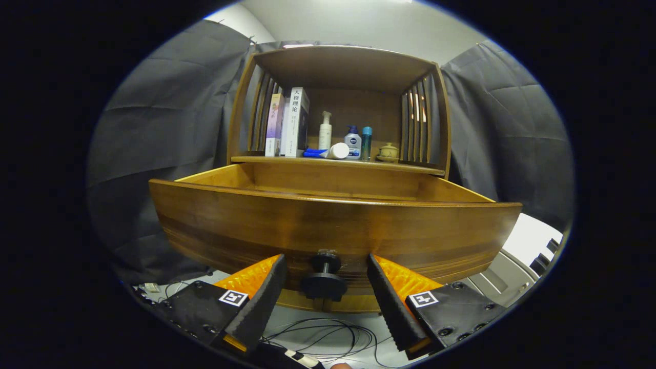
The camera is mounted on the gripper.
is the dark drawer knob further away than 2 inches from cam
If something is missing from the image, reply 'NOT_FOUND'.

Yes

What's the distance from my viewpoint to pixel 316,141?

26.2 inches

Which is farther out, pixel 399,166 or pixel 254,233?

Pixel 399,166

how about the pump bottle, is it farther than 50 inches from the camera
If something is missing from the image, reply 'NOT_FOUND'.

No

